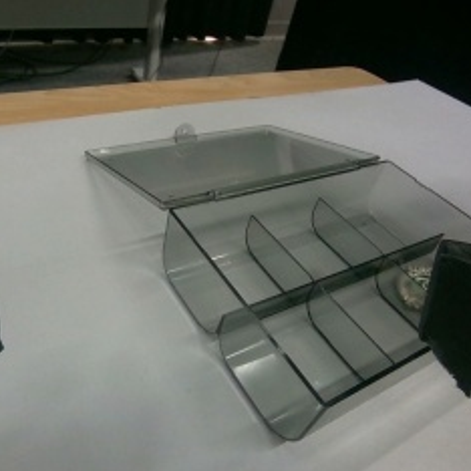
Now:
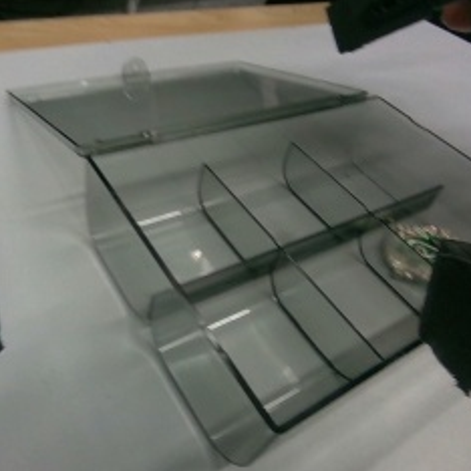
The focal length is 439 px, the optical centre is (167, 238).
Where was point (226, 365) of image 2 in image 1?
[287, 362]
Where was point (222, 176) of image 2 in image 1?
[265, 224]
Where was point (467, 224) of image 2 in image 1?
hidden
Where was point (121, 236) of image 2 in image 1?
[194, 269]
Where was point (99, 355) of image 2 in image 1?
[179, 361]
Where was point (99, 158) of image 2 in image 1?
[178, 211]
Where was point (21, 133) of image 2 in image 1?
[99, 187]
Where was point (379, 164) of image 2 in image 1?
[390, 215]
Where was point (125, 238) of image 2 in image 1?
[198, 271]
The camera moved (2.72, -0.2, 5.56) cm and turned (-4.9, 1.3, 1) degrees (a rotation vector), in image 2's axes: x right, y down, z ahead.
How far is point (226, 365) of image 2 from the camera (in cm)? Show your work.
In image 1: (287, 362)
Lens distortion: small
Corrected for the turn = (287, 362) rotated by (4.9, -1.3, -1) degrees = (276, 320)
Disparity in x = 276 - 226 = 50 px
Pixels from centre = 276 - 167 = 109 px
Depth = (focal length * move right - pixels from centre * move ahead) / disparity = (439 * 2.72 - 109 * 5.56) / 50 = (1194.08 - 606.04) / 50 = 588.04 / 50 = 11.8 cm
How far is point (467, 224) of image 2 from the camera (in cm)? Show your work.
In image 1: hidden, so can't triangulate
Depth by eye ≈ 22.4 cm
